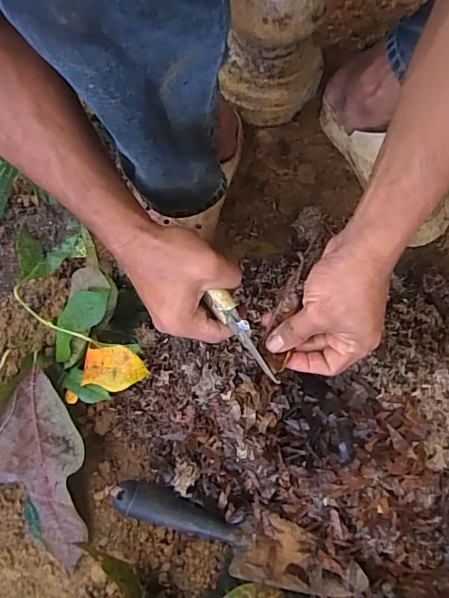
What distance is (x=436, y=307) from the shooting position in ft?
1.721

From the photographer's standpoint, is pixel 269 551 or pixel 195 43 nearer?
pixel 195 43

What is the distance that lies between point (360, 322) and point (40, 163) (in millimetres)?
273

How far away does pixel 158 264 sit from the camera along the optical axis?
14.41 inches

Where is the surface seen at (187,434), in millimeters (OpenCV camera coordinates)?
(-39, 143, 471)

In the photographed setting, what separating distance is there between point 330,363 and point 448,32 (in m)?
0.237

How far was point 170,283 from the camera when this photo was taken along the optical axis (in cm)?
36.6

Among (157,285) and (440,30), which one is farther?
(157,285)

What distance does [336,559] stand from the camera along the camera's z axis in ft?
1.435

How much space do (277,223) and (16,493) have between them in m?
0.438

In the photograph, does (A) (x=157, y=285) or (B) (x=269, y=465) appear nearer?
(A) (x=157, y=285)

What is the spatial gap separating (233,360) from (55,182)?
22.6 cm

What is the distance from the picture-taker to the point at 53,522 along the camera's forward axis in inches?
18.29

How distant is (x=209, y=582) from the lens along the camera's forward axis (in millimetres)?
446

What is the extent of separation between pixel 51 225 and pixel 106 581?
40.9 centimetres

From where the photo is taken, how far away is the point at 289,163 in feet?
1.978

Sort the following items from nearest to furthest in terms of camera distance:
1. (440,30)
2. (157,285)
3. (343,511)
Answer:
(440,30) < (157,285) < (343,511)

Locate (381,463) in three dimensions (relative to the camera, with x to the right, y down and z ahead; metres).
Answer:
(0.151, 0.160, 0.432)

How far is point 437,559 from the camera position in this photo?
0.463 meters

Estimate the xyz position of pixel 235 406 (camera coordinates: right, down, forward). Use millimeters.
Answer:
(11, 105, 437)

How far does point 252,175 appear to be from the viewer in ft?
1.968

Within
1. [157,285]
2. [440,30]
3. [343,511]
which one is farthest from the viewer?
[343,511]

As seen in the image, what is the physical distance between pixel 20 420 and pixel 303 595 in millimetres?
336
